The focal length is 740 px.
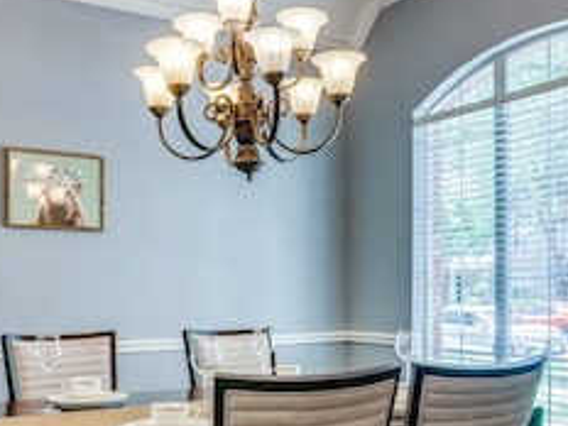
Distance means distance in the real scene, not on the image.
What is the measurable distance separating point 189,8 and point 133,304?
5.54ft

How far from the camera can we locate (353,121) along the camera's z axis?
4934mm

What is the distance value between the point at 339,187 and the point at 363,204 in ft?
0.71

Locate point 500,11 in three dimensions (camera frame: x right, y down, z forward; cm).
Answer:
(112, -102, 394)

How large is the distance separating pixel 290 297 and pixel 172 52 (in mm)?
2497

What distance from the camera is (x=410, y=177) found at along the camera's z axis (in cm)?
447

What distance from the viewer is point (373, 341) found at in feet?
15.1

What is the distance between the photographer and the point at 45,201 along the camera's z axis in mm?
3837

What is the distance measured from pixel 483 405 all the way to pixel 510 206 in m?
2.11

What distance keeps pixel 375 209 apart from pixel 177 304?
1.39m

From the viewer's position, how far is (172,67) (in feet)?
7.83

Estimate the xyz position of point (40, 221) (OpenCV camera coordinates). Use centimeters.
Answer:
(-124, 6, 382)

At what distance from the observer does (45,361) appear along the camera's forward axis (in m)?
2.91

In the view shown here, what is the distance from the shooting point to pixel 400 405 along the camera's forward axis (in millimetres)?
2488

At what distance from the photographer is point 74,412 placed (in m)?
2.39

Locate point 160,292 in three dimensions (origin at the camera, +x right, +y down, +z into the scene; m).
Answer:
(-0.69, 0.46, 4.16)

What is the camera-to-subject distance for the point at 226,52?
101 inches
